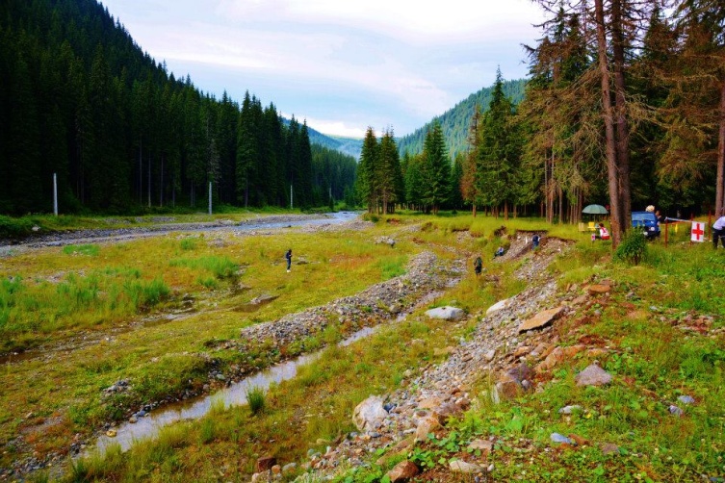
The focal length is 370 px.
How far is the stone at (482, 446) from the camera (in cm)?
520.5
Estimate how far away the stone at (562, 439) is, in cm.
504.7
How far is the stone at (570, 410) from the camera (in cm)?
584.4
